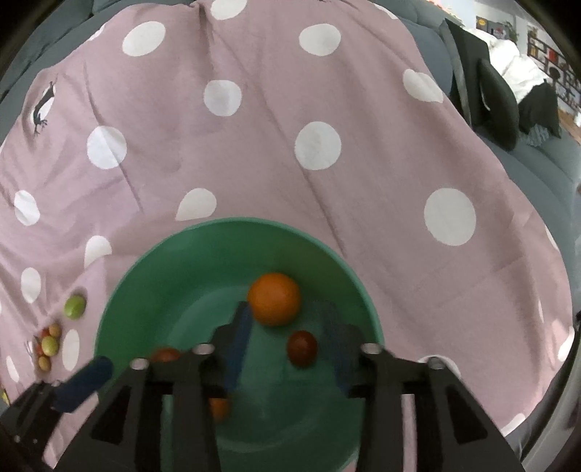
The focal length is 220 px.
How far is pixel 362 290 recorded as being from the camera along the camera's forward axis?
0.403 ft

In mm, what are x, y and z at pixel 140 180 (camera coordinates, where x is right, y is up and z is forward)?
(-228, 104, 277)

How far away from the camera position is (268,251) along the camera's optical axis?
0.598ft

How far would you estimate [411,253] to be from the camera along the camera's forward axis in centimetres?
22.6

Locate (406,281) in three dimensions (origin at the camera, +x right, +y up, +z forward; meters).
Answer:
(0.127, -0.035, 0.219)

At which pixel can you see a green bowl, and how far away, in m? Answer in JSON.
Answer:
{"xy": [153, 276], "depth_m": 0.170}

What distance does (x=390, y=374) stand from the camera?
0.062m

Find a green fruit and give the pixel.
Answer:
[74,307]

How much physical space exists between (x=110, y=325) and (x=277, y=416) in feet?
0.515

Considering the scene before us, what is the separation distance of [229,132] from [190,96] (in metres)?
0.089

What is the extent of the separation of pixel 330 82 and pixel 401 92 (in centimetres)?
10.0

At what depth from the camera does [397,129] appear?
232mm

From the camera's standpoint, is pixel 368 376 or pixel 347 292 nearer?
pixel 368 376

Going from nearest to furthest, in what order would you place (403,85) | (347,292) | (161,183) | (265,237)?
1. (347,292)
2. (265,237)
3. (403,85)
4. (161,183)

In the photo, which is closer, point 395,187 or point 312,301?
point 312,301

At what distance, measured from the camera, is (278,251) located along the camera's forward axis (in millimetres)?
178

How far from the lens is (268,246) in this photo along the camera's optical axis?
17.9 centimetres

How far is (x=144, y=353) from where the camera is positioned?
0.159 m

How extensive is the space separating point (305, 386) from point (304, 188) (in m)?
0.231
